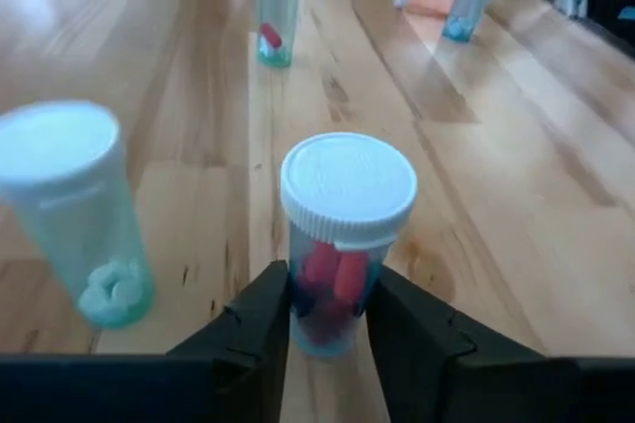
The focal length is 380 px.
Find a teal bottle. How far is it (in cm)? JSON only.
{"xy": [71, 217], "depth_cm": 7.6}
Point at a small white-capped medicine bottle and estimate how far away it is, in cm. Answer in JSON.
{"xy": [334, 264], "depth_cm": 7.5}
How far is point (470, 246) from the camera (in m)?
0.152
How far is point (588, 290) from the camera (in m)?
0.144
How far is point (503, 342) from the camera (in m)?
0.063
